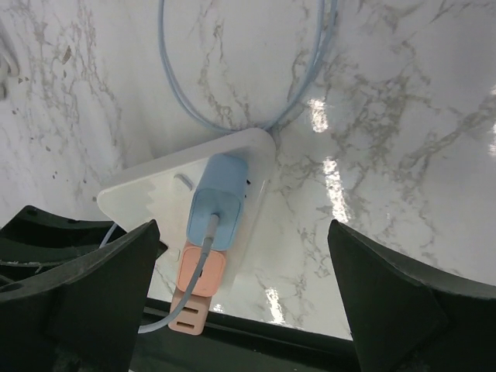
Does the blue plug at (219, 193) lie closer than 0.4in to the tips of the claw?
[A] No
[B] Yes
A
